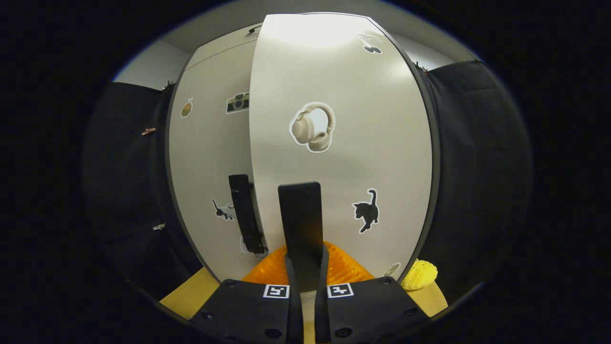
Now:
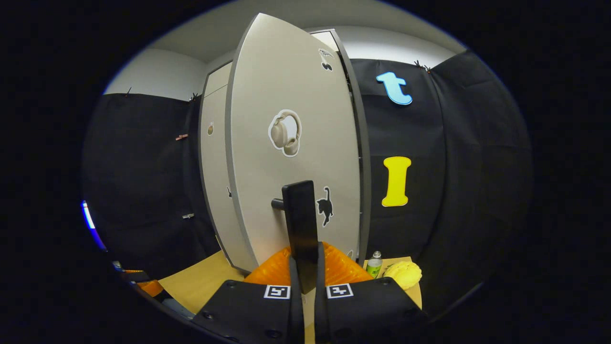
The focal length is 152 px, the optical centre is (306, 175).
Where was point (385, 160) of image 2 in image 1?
hidden
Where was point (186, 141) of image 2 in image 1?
[153, 136]
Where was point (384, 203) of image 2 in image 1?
hidden
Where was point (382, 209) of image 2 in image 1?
hidden
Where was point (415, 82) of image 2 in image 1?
hidden
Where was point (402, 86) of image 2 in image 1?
hidden
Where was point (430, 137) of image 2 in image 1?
hidden
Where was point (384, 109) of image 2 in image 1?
hidden
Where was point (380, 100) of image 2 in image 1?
hidden
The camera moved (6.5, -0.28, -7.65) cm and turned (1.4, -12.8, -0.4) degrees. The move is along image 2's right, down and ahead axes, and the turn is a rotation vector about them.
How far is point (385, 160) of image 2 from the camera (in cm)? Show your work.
Same point in image 1: hidden, so can't triangulate
Depth ≈ 66.8 cm
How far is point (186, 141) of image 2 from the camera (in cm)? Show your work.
Same point in image 1: (153, 136)
Lens distortion: too large to triangulate
Depth ≈ 72.9 cm
